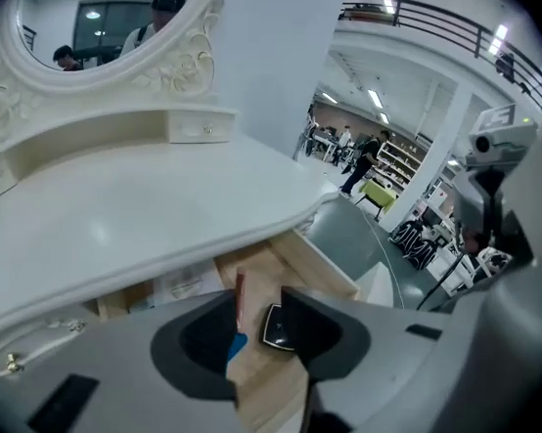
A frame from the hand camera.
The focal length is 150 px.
<question>From this vantage point, how far off is the white printed card at pixel (176, 282)? I need it in inches. Format: JSON</question>
<answer>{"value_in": 7.7}</answer>
<question>Checking: how far is point (154, 258) from my camera right now? I need it in inches. Format: JSON</question>
<answer>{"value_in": 3.9}</answer>
<question>How do point (238, 340) and point (172, 221) compare, which is closer to the camera? Format: JSON</question>
<answer>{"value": "point (172, 221)"}</answer>
